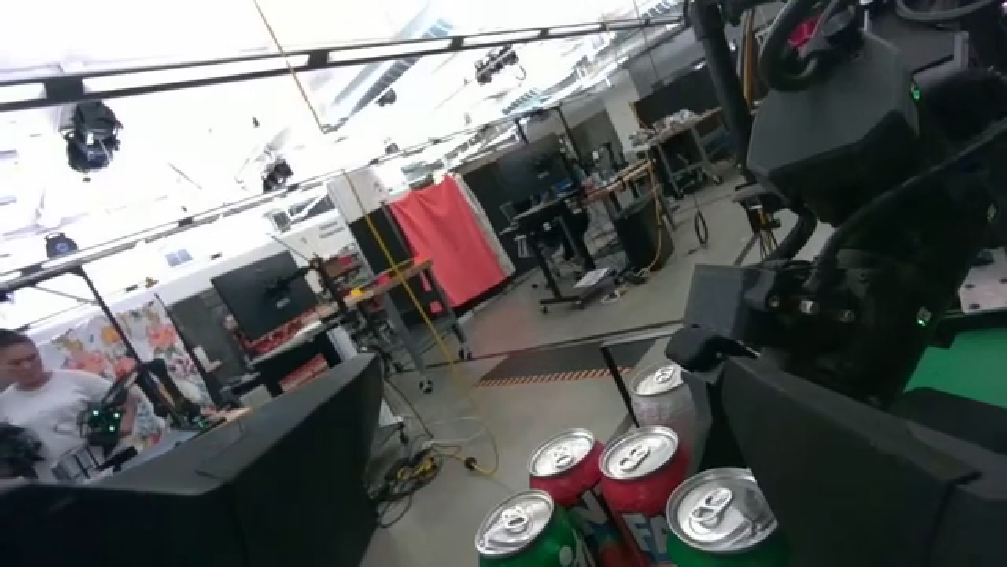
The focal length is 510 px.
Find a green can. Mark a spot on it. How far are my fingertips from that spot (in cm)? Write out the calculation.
Where the fingertips would meet: at (555, 377), depth ≈ 11.0 cm
Green can: at (526, 536), depth ≈ 30.1 cm
Forward = object depth − fingertip depth = 30.1 − 11.0 = 19.1 cm
Right of the fingertips ≈ 0.1 cm
Down from the fingertips ≈ 12.8 cm
Total distance = √(forward² + right² + down²) = √(19.1² + 0.1² + 12.8²) = 23.0 cm
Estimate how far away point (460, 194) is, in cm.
532.1
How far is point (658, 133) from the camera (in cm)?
502.1
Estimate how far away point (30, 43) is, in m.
2.710
